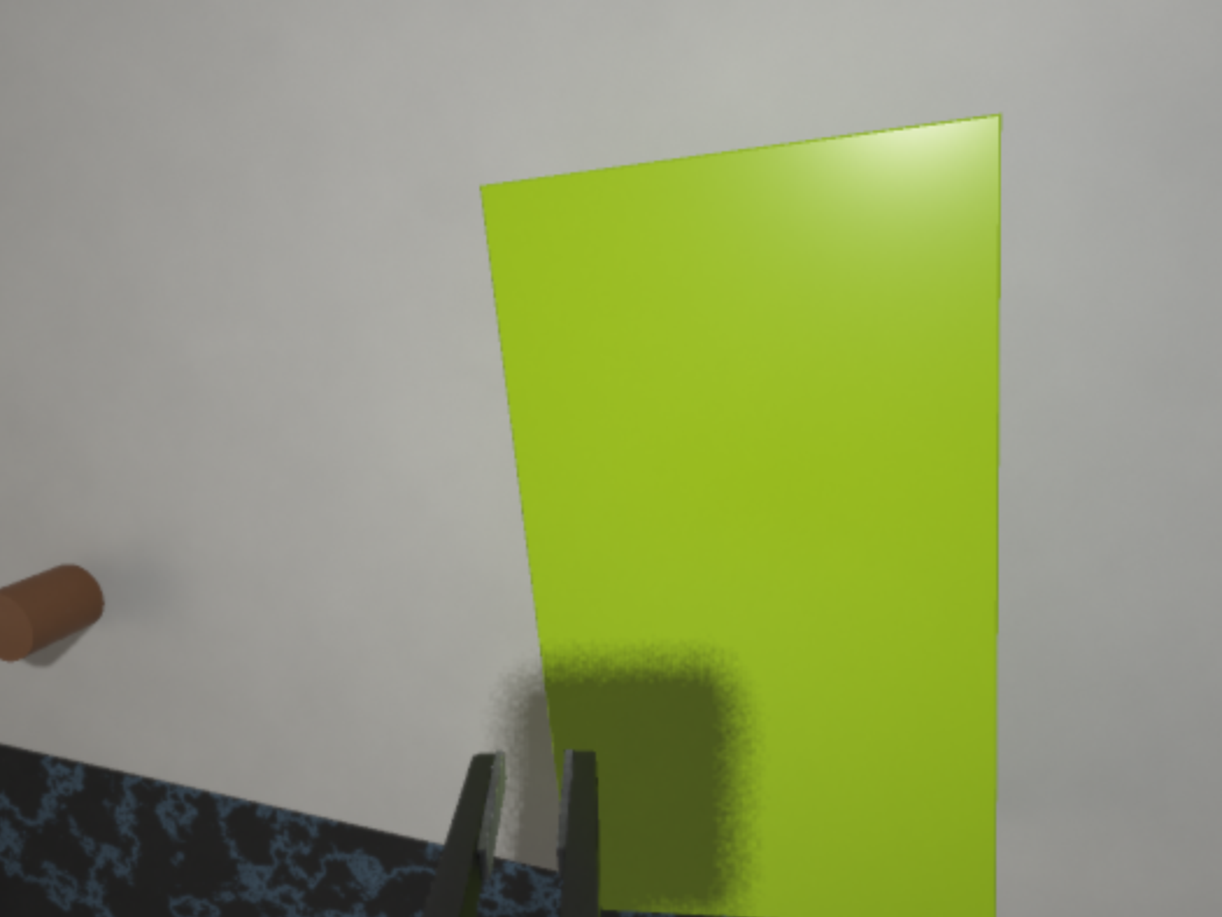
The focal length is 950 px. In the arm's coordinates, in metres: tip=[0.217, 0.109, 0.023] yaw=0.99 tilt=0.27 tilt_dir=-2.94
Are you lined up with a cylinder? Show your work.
Cylinder: pixel (36, 610)
Where the gripper would land: (647, 574)
Gap right in the picture ≈ -0.256 m
Gap up in the picture ≈ -0.029 m
Picture right, in the arm's axes = (cos(yaw), sin(yaw)) = (cos(0.99), sin(0.99)) = (0.549, 0.836)
Picture up, in the arm's axes = (-sin(yaw), cos(yaw)) = (-0.836, 0.549)
Move = gap right × picture right + gap up × picture up = -0.256 × (0.549, 0.836) + (-0.029) × (-0.836, 0.549) = (-0.116, -0.230) m
Goal = tip + move = (0.217, 0.109) + (-0.116, -0.230) = (0.101, -0.121) m
Length of the move = √((-0.116)² + (-0.230)²) = 0.258 m
Lined up (within 0.02 m)? 0.258 ≥ 0.02, so no
